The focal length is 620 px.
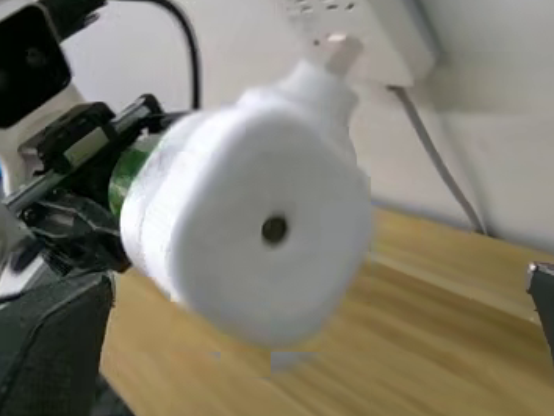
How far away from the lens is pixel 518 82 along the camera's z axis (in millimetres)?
368

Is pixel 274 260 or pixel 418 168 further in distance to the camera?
pixel 418 168

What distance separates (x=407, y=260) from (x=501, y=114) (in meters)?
0.168

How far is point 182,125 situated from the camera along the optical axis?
0.159 metres

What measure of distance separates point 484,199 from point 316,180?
379 mm

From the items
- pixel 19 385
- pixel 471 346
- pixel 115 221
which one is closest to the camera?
pixel 19 385

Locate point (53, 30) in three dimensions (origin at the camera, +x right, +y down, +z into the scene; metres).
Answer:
(-0.091, -0.072, 0.247)

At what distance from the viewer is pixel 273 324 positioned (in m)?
0.149

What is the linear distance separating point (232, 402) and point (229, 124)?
1.468 ft

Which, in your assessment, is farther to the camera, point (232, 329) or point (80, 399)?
point (232, 329)

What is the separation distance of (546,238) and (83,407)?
46.5 cm

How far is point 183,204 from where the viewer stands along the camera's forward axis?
0.442ft

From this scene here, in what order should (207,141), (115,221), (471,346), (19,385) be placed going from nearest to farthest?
(19,385) → (207,141) → (115,221) → (471,346)

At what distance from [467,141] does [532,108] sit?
2.71 inches

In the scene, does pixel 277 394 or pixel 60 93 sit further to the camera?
pixel 277 394

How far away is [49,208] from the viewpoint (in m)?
0.245

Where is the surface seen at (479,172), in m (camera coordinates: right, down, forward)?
(0.153, -0.027, 0.466)

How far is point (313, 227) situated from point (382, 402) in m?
0.337

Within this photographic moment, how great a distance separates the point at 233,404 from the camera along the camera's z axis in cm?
53.8

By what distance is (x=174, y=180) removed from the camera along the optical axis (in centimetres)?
14.3

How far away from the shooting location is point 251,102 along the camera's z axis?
143mm

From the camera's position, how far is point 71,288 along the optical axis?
0.091 metres

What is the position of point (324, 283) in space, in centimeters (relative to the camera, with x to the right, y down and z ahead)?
(1.2, 1.9, 15.3)
